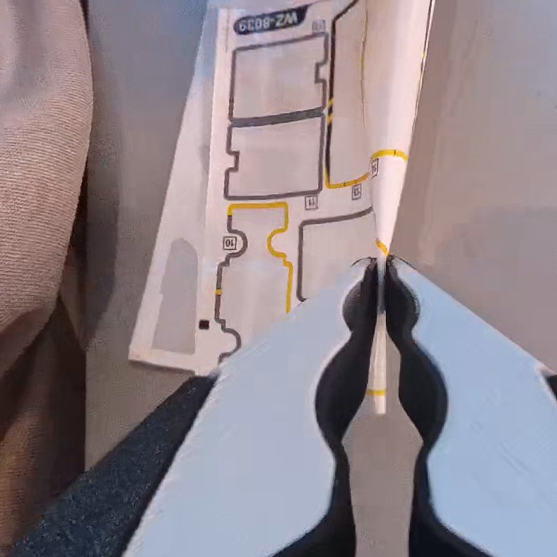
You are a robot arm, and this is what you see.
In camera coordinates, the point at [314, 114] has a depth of 196 mm.
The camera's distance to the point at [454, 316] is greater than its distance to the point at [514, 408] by 25 mm.
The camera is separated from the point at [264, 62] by 205 mm.
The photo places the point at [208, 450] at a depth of 83 mm.
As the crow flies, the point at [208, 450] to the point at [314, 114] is 140 mm.
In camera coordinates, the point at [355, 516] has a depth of 166 mm.
